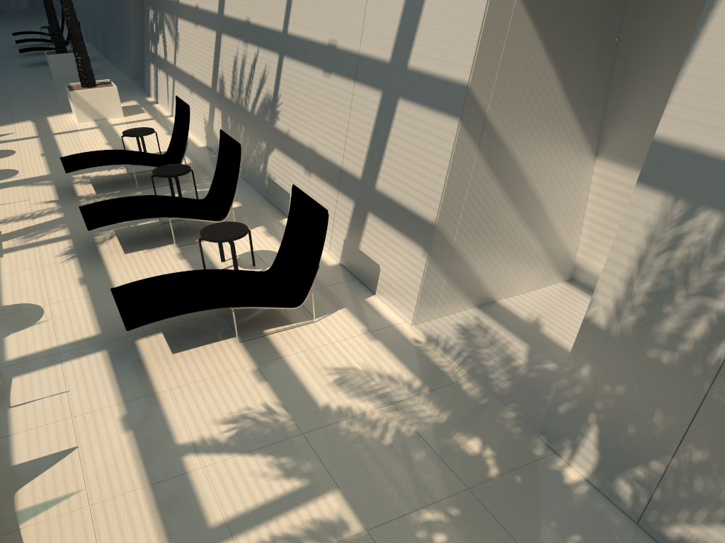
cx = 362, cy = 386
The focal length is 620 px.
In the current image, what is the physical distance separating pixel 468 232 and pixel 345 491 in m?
2.97

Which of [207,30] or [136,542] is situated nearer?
[136,542]

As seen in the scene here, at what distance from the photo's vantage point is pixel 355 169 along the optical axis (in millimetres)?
6978

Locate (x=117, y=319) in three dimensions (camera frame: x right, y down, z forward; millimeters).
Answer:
(-2596, -704, 6551)

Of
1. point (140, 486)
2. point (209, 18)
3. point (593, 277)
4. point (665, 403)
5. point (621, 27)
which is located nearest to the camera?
point (665, 403)

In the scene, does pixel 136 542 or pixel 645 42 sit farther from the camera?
pixel 645 42

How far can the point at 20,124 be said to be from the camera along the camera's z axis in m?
13.7

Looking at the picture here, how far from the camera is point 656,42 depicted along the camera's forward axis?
5.30 metres

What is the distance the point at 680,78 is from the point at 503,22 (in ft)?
6.59

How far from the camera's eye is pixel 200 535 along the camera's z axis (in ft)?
13.6

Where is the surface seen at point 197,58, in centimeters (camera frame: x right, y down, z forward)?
(-318, -632, 1189)

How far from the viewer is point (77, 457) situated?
4.82m

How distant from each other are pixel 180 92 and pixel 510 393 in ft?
37.4

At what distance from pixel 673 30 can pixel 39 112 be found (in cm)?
1451

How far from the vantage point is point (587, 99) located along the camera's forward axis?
229 inches

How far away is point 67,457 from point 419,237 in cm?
369

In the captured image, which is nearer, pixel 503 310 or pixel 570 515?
pixel 570 515

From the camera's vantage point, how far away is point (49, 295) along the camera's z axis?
7.04 meters

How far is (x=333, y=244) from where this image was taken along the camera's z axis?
25.1 ft

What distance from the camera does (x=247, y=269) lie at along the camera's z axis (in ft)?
24.5

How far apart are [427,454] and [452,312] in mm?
2193

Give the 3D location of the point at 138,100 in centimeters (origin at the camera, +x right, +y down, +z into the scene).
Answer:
(-562, -717, 1549)

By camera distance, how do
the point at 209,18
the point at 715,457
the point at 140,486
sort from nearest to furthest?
the point at 715,457 < the point at 140,486 < the point at 209,18
